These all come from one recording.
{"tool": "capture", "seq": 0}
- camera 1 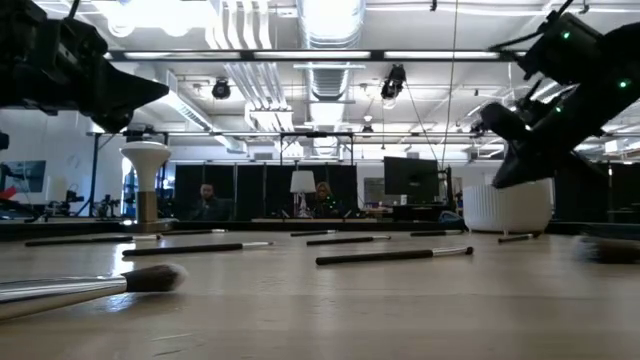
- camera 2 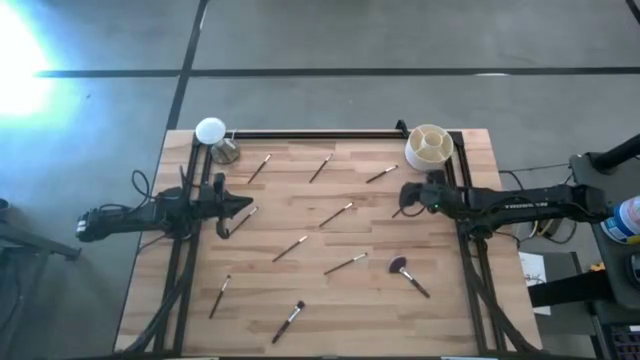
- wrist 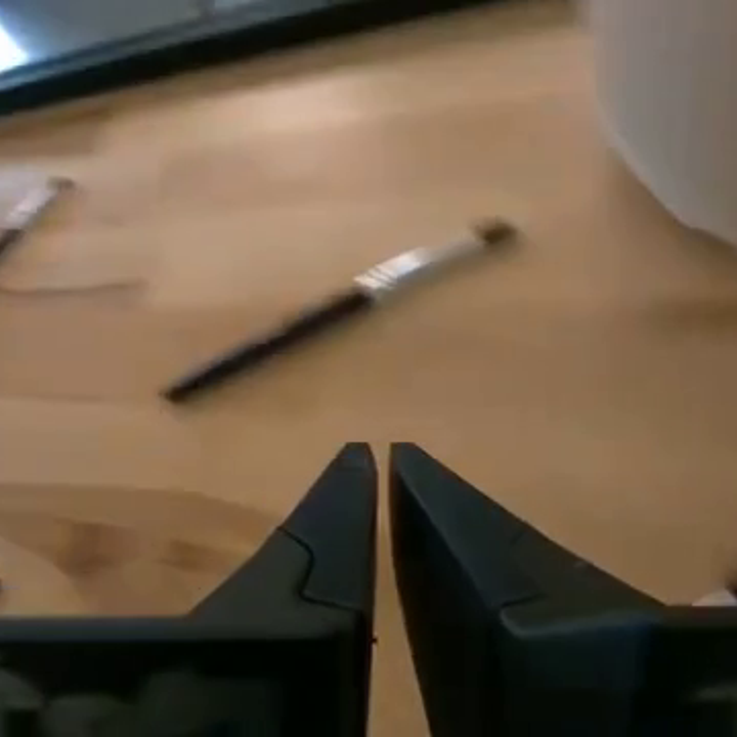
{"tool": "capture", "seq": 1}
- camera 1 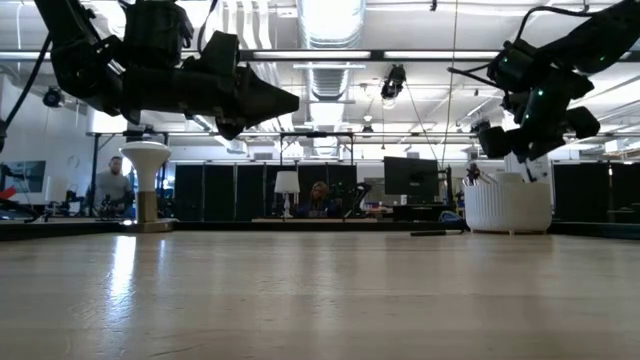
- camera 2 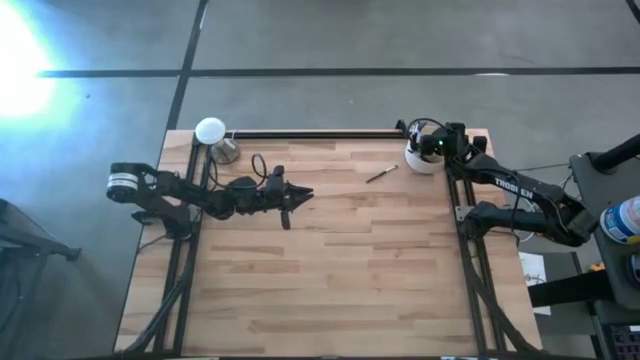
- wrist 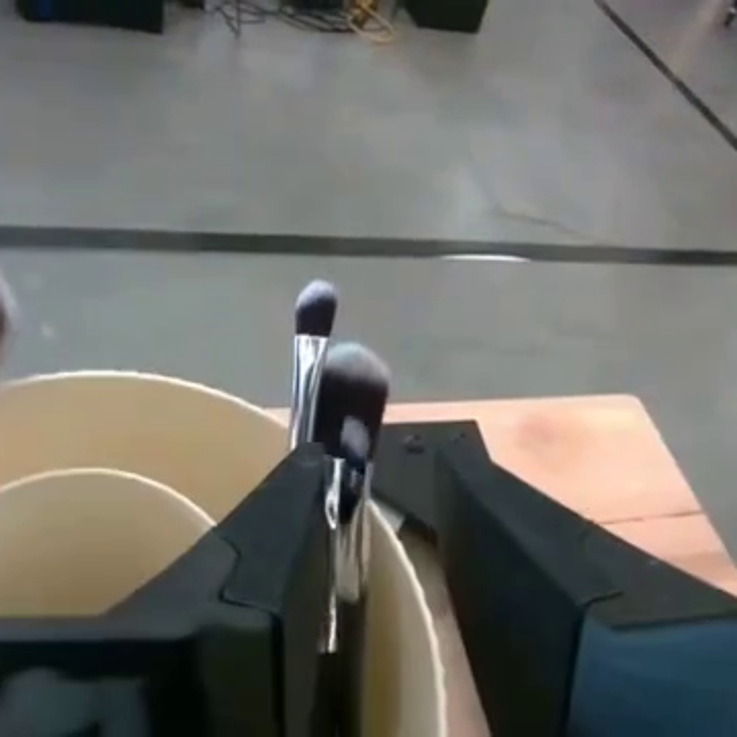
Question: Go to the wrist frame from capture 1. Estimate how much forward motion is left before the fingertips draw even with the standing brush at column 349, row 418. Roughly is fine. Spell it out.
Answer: Thirty-eight millimetres.

